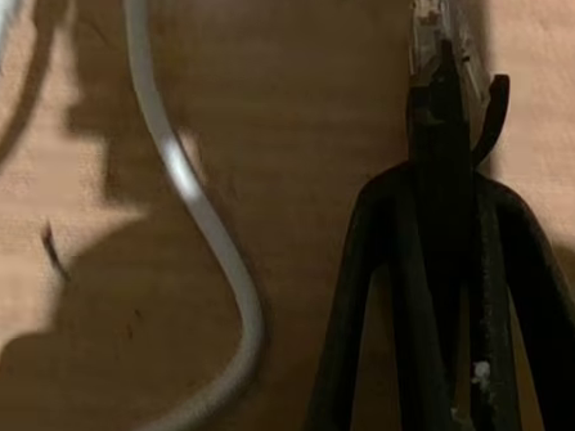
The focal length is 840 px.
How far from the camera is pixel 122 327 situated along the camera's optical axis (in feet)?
0.384

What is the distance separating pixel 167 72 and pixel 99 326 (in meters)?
0.038

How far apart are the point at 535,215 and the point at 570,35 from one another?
3.0 centimetres

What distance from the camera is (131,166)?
0.402 feet

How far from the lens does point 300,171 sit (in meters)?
0.122

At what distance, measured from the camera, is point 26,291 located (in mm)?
118

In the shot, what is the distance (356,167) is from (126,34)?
1.53 inches

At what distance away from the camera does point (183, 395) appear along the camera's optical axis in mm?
115

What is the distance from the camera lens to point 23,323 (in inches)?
4.62

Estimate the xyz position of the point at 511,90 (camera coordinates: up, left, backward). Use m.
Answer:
(0.019, -0.034, -0.124)

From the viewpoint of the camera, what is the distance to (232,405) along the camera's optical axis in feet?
0.377

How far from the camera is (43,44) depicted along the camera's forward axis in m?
0.127

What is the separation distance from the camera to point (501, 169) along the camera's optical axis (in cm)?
12.1

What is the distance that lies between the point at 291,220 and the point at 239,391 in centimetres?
2.5

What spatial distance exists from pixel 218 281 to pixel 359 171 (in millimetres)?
26

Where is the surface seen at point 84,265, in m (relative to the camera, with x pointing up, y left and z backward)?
(-0.007, 0.028, -0.119)

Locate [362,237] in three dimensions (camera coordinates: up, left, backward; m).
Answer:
(-0.003, -0.010, -0.109)

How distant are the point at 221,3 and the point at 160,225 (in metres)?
0.035
